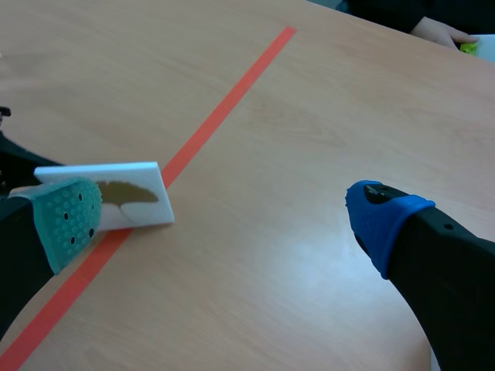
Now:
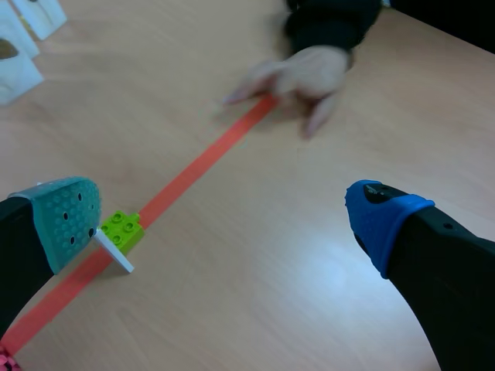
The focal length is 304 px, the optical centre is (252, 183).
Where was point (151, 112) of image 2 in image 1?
[103, 139]
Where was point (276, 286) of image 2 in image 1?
[251, 299]
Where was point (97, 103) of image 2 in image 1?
[44, 137]
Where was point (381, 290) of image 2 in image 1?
[359, 285]
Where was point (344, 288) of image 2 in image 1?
[320, 290]
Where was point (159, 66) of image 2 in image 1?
[106, 91]
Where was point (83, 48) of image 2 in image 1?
[23, 82]
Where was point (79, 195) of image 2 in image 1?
on the gripper
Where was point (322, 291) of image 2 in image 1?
[298, 296]
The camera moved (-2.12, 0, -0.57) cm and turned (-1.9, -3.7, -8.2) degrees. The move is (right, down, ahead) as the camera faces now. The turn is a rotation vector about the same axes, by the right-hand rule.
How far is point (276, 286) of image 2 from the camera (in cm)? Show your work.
Same point in image 1: (251, 299)
Lens distortion: small
With the camera's turn undone = (251, 299) rotated by (1.9, 3.7, 8.2) degrees = (255, 288)
Disparity in x = 255 - 276 = -21 px
Pixels from centre = 255 - 252 = 3 px
Depth = (focal length * move right - pixels from centre * move ahead) / disparity = (304 * (-2.12) - 3 * (-0.57)) / (-21) = (-644.48 - (-1.71)) / (-21) = -642.77 / (-21) = 30.6 cm
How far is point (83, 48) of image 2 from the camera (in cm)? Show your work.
Same point in image 1: (23, 82)
Lens distortion: small
With the camera's turn undone = (23, 82) rotated by (1.9, 3.7, 8.2) degrees = (66, 46)
Disparity in x = 66 - 83 = -17 px
Pixels from centre = 66 - 252 = -186 px
Depth = (focal length * move right - pixels from centre * move ahead) / disparity = (304 * (-2.12) - (-186) * (-0.57)) / (-17) = (-644.48 - 106.02) / (-17) = -750.5 / (-17) = 44.1 cm
